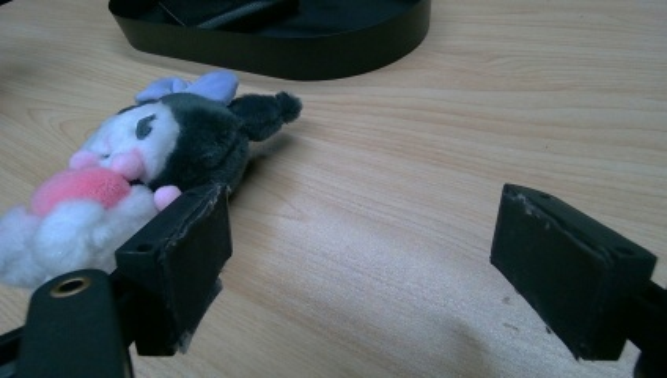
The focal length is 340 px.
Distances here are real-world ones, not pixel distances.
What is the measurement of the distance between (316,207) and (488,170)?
80mm

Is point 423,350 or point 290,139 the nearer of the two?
point 423,350

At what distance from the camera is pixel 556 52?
0.694 feet

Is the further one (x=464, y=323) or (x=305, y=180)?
(x=305, y=180)

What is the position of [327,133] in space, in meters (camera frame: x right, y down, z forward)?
(-0.003, -0.031, 0.190)

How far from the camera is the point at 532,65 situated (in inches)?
8.11

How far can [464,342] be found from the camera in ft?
0.366

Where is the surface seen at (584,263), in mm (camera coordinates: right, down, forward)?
(48, 14, 65)

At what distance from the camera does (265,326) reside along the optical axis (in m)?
0.124

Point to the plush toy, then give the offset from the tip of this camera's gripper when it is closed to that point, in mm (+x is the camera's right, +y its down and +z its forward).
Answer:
[159,150], offset (-73, -21, 15)

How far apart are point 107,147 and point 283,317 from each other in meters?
0.093

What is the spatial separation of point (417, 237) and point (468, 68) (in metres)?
0.129

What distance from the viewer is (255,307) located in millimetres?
129

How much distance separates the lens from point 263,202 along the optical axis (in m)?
0.163

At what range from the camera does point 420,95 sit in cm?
20.1

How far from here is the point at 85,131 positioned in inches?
8.82

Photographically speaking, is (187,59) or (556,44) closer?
(556,44)

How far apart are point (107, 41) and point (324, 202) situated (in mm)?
300
